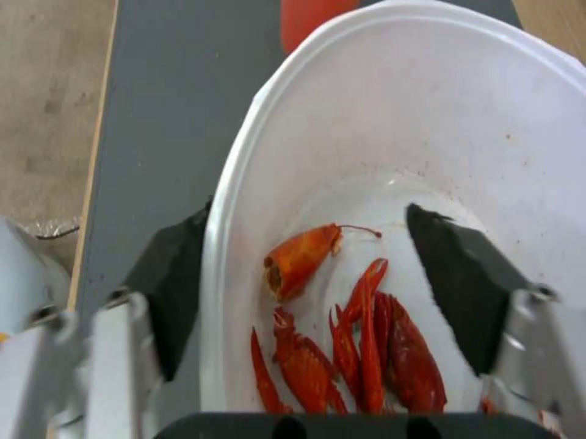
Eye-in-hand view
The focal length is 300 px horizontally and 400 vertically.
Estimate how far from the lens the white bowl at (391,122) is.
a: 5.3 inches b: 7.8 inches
b
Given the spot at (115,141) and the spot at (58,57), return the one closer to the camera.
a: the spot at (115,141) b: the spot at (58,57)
a
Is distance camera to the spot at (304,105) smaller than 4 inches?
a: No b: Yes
a
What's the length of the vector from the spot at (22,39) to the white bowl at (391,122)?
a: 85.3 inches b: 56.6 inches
b
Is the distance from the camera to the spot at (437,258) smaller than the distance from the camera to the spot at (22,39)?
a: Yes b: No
a
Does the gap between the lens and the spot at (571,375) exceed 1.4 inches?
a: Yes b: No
a
